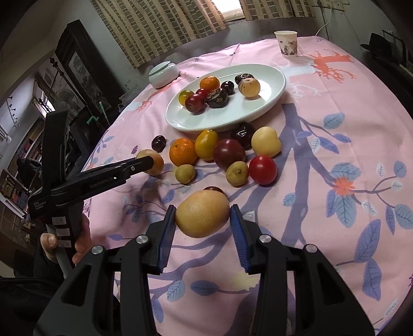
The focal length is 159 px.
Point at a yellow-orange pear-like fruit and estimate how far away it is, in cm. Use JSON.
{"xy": [202, 213], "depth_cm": 10.3}
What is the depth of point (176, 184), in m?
0.225
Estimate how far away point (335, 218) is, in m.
0.110
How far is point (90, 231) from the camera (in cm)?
23.6
